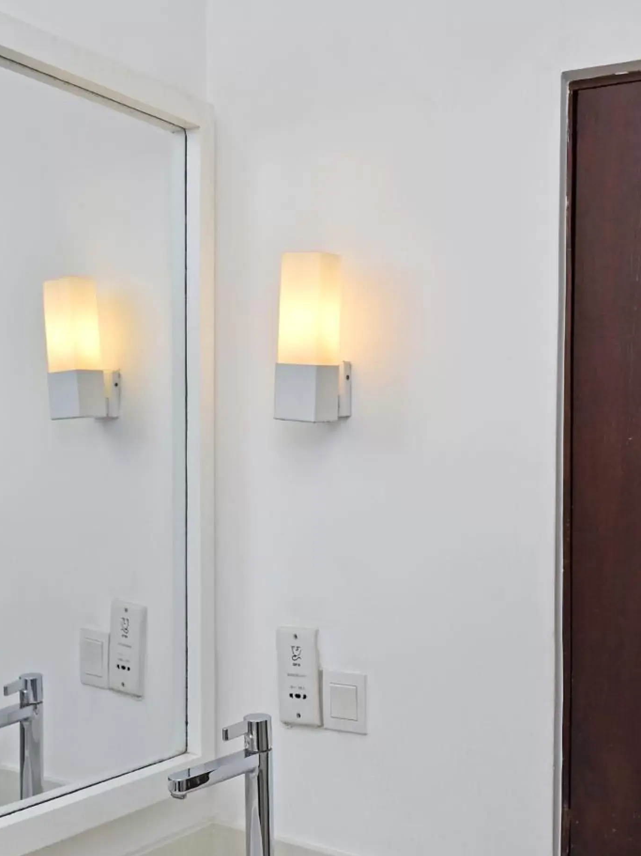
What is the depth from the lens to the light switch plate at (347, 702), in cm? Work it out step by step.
Edges: (343, 672), (343, 732)
Physical span across the line of sight ≈ 8.6 cm
Span in the image = 732 − 672 = 60 px
Focal length ≈ 1060 px
Depth = focal length × physical span ÷ span in the image = 1060 × 8.6 ÷ 60 = 151.9 cm
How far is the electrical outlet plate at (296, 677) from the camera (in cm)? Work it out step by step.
Edges: (297, 627), (301, 726)
Physical span across the line of sight ≈ 14.4 cm
Span in the image = √((301 − 297)² + (726 − 627)²) = 99 px
Depth = focal length × physical span ÷ span in the image = 1060 × 14.4 ÷ 99 = 154.2 cm
